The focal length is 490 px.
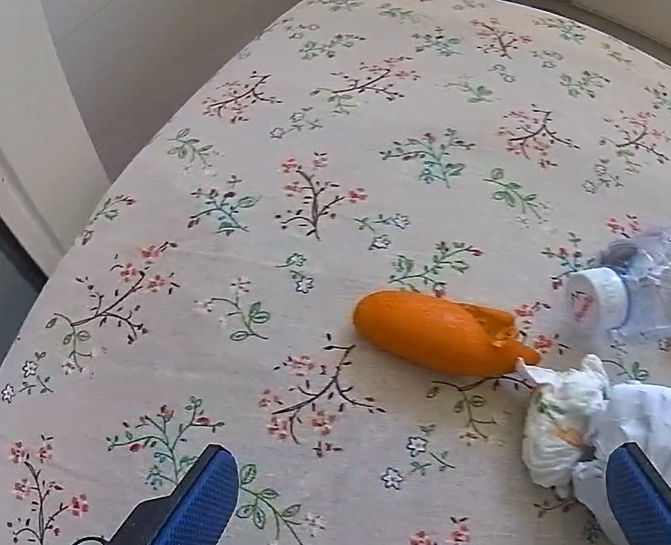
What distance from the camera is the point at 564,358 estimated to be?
0.224m

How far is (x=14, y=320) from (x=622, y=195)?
40.8 cm

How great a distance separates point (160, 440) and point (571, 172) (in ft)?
0.932

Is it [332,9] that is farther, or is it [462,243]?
[332,9]

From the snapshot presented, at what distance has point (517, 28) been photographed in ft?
1.186

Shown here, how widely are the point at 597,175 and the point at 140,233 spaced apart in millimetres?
284

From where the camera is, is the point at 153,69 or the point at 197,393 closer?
the point at 197,393

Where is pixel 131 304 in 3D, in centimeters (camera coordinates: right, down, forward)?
(-10.7, 1.4, 24.0)

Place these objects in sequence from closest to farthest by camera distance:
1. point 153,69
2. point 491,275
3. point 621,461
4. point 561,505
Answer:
point 621,461
point 561,505
point 491,275
point 153,69

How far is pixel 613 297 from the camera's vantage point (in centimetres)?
19.9

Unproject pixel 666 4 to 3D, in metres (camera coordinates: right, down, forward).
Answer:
(0.603, -0.551, 0.685)

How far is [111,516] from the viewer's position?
18.6 centimetres

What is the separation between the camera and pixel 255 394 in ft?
0.712

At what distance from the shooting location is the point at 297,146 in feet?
0.968

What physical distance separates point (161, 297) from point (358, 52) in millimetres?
236

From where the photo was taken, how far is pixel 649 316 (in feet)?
0.678

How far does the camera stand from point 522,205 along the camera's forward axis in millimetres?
275
